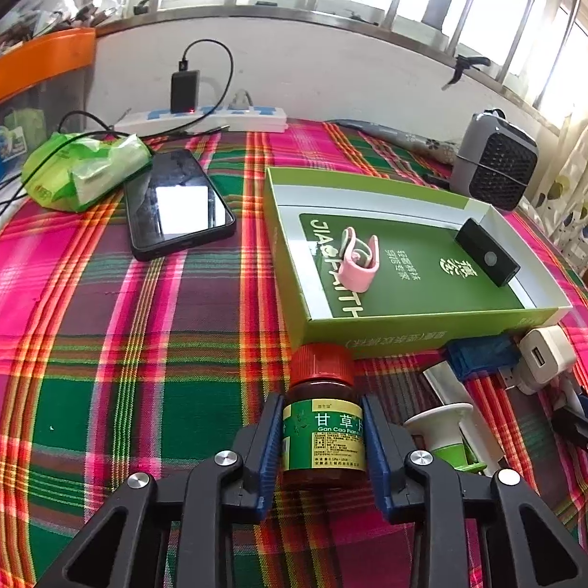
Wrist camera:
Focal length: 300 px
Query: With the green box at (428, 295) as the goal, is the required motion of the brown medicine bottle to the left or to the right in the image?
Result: right
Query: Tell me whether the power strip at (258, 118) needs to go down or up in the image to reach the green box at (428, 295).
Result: down
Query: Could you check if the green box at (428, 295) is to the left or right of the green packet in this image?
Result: right
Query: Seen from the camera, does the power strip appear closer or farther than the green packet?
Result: farther
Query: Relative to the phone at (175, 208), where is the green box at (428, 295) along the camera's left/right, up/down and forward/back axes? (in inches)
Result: right by 7.0; down by 2.5; forward by 0.3
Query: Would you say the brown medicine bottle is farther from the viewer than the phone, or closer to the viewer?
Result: closer
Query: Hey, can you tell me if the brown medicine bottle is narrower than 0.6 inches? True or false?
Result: False.
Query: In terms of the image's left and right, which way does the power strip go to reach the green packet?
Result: left
